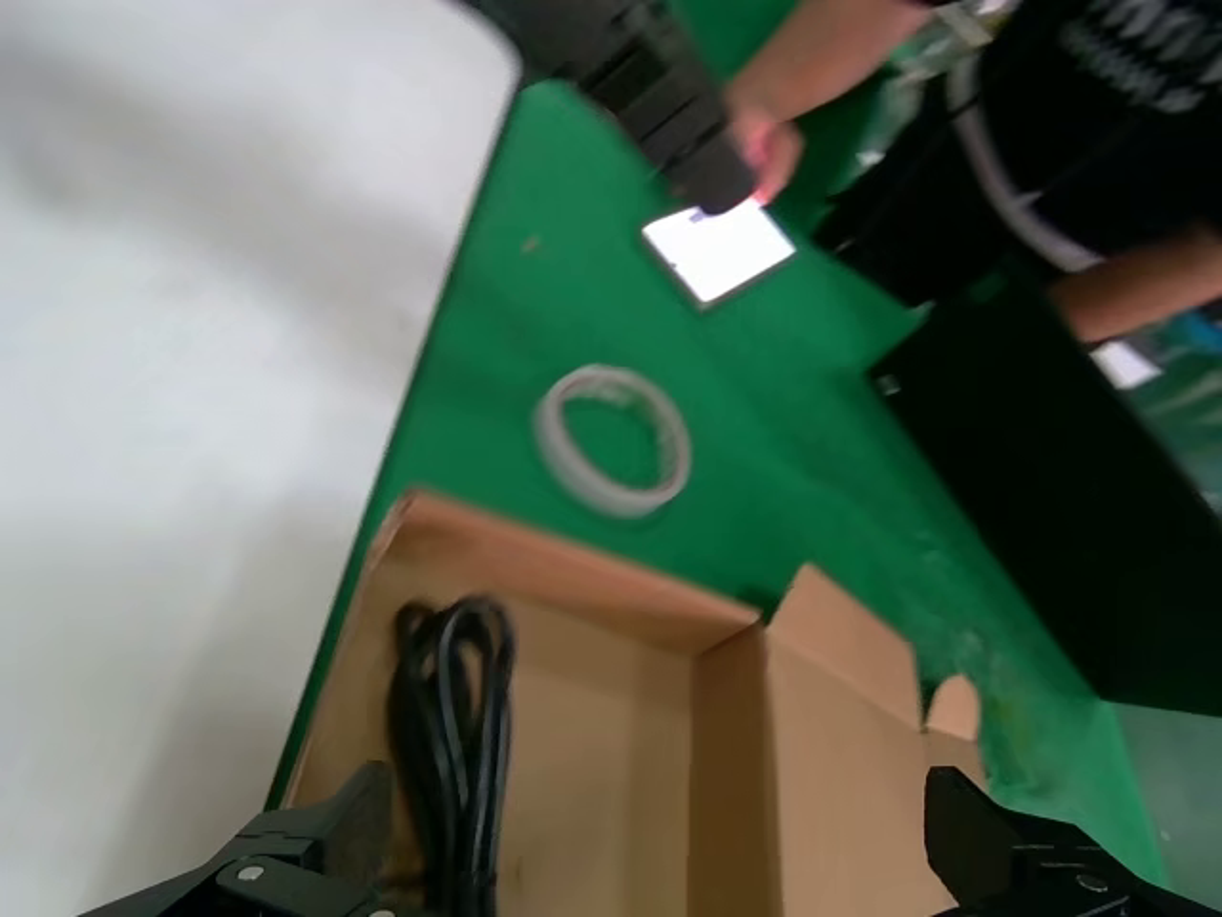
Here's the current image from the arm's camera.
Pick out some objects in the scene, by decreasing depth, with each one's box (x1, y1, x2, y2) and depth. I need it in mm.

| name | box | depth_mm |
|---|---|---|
| black box | [869, 279, 1222, 714] | 505 |
| white tape roll | [535, 365, 691, 518] | 392 |
| cardboard box | [290, 493, 980, 917] | 355 |
| black coiled cable | [388, 598, 516, 917] | 291 |

